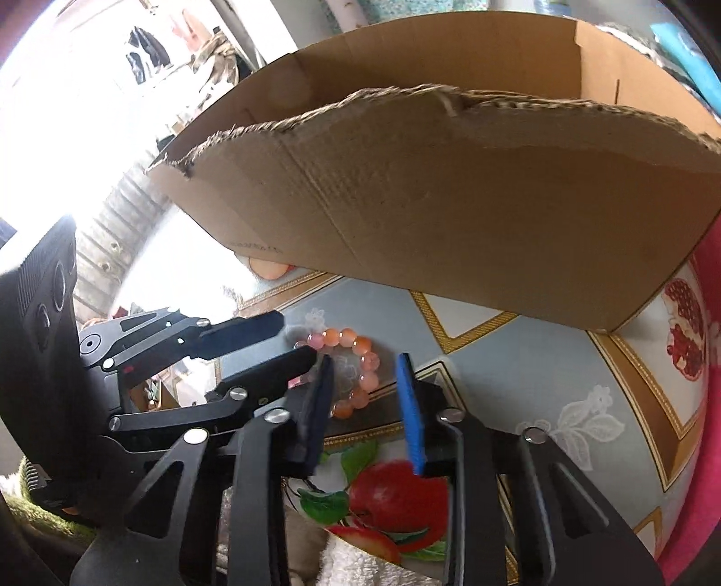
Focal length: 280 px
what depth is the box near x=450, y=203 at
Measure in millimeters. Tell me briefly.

That's 77 millimetres.

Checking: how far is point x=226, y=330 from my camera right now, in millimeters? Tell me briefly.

I'd estimate 126 millimetres.

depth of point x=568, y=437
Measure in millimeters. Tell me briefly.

Roughly 87 millimetres from the viewpoint.

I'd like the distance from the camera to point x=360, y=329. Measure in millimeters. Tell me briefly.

Roughly 149 millimetres from the viewpoint.

